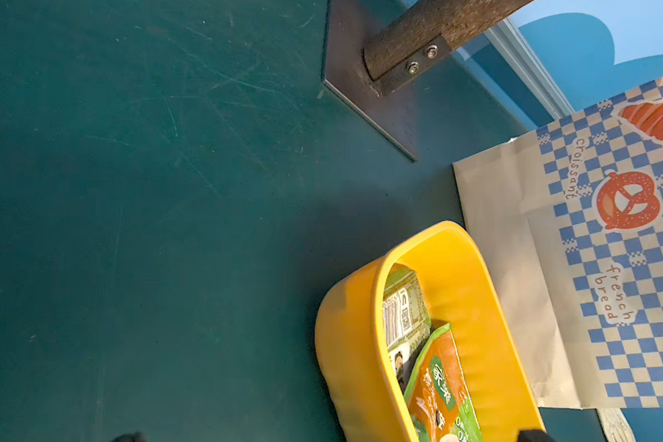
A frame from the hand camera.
Operator: How should the jaws travel relative to themselves to get to the metal base plate at column 388, row 112 (centimetres)?
Robot: 5.2 to the right, 0.6 up, 31.0 forward
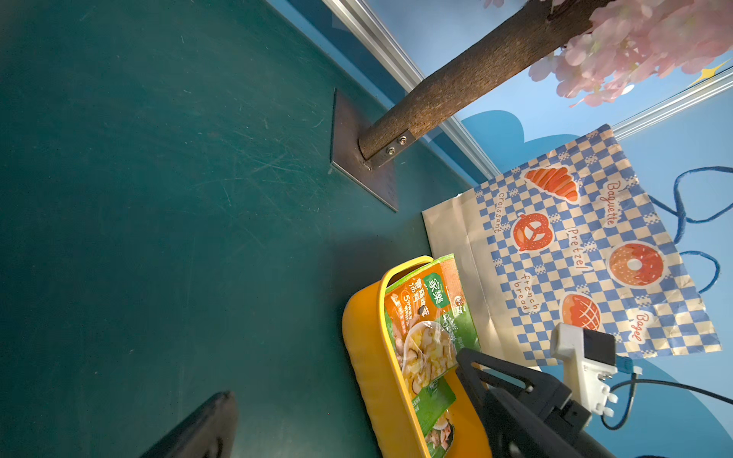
Operator: How should the jaws travel relative to themselves to get to the yellow oblong plastic tray at column 385, row 395 (centimetres)?
Robot: 1.9 to the right, 10.7 down, 7.2 forward
